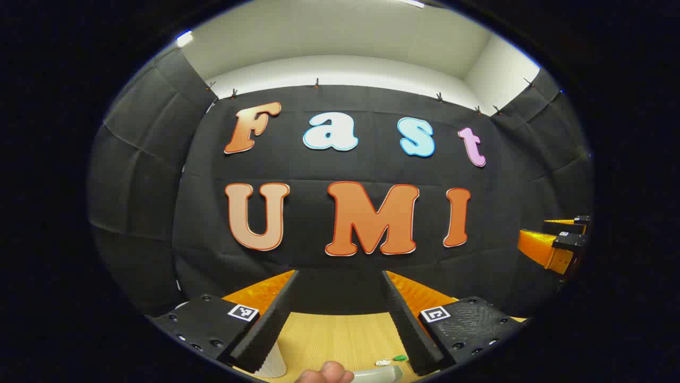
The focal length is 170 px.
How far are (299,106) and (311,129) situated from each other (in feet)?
0.563

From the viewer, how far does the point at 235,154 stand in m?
0.616

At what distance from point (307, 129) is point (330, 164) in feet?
0.664

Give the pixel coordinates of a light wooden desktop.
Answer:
(340, 334)

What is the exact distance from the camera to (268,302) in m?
0.074

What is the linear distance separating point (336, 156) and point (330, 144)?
0.203 feet

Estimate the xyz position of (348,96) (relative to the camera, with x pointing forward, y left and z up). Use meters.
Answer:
(0.683, -0.040, 0.525)

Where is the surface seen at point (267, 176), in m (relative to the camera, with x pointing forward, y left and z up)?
(0.612, 0.283, 0.075)

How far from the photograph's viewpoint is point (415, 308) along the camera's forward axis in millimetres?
66

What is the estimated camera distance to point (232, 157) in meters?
0.614

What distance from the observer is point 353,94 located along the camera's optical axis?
686 mm

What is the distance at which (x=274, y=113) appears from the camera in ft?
2.131

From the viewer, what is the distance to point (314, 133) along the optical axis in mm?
644

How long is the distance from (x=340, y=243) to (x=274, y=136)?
0.550m

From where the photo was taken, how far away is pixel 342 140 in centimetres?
64.8
